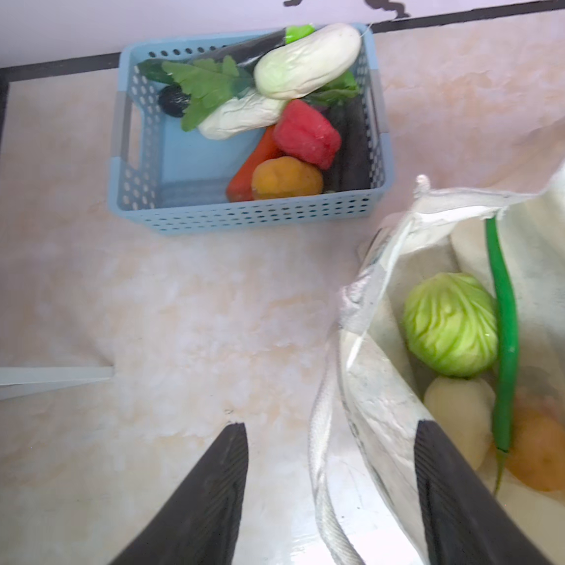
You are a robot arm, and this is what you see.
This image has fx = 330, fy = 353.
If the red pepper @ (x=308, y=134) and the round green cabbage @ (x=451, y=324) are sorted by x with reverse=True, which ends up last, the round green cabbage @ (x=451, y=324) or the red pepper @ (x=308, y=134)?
the red pepper

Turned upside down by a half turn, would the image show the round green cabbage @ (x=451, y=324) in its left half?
yes

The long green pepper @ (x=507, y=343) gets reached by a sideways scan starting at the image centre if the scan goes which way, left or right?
right

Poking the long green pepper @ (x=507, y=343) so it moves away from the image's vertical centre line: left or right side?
left

